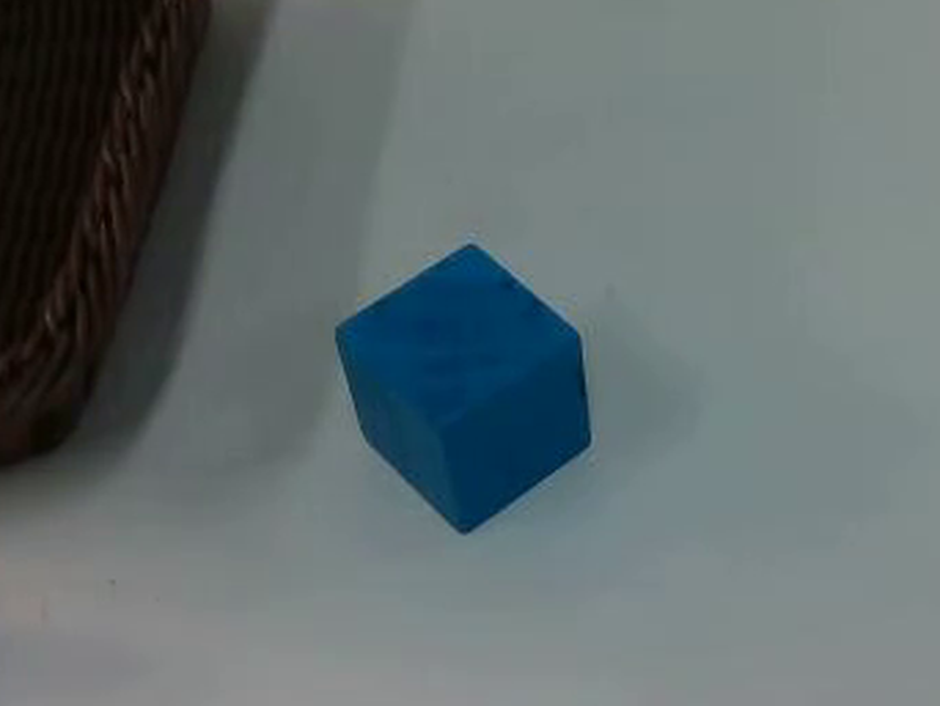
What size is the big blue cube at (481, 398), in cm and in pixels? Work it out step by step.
Real span: about 6.7 cm
Edge pixels: (398, 287), (542, 479)
Apparent span = sqrt((542 - 398)^2 + (479 - 287)^2) = 240 px
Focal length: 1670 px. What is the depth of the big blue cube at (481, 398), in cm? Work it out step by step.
Depth = focal length * real span / apparent span = 1670 * 6.7 / 240 = 46.6 cm
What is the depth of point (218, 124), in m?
0.579
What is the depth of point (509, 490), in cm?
46.8
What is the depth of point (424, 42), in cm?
60.6
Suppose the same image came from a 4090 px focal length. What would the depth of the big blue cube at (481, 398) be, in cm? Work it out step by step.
Depth = focal length * real span / apparent span = 4090 * 6.7 / 240 = 114.2 cm
